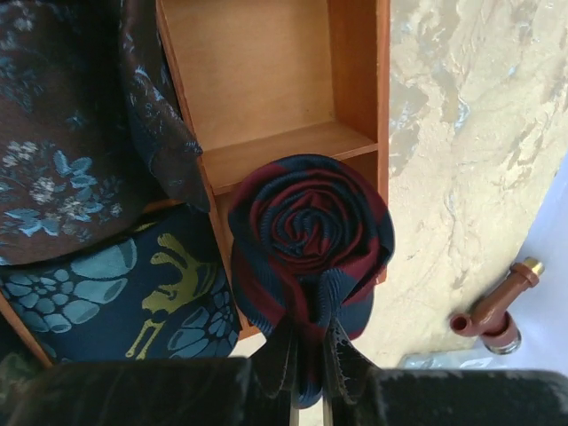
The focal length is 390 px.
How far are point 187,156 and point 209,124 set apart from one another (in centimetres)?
10.7

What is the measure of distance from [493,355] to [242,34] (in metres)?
0.395

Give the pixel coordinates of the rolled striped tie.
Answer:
[309,232]

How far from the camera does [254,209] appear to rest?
14.2cm

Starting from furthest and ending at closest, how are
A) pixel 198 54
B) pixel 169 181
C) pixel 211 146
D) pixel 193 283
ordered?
pixel 211 146 > pixel 198 54 > pixel 193 283 > pixel 169 181

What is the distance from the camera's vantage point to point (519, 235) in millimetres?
345

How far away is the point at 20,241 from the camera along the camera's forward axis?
0.388 ft

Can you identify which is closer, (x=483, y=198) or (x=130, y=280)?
(x=130, y=280)

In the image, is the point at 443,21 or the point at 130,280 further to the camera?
the point at 443,21

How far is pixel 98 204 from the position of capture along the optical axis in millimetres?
120

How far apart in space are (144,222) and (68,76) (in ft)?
0.180

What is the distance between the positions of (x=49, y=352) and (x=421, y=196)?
0.235m

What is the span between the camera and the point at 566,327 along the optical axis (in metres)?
0.332

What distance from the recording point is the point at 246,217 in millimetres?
142

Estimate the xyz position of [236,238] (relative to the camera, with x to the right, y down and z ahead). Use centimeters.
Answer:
(-1.7, 0.9, 14.0)

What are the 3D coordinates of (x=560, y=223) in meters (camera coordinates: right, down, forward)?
(0.260, 0.009, 0.338)

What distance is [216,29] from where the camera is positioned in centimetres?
17.8

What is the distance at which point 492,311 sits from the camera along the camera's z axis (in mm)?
347
